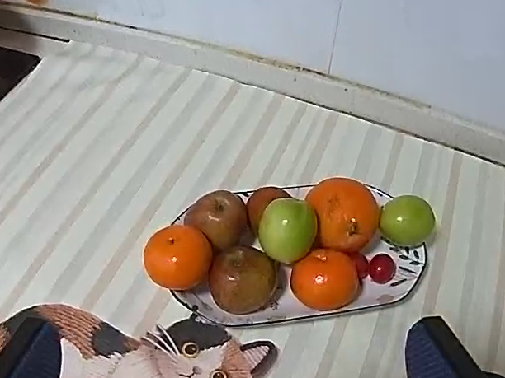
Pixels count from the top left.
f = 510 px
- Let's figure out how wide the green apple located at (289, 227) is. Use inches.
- Approximately 2.1 inches
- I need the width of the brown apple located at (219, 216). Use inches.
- Approximately 2.1 inches
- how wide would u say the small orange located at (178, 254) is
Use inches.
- Approximately 2.5 inches
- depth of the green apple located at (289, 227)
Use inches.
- Approximately 18.0 inches
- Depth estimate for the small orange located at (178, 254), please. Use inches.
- Approximately 17.7 inches
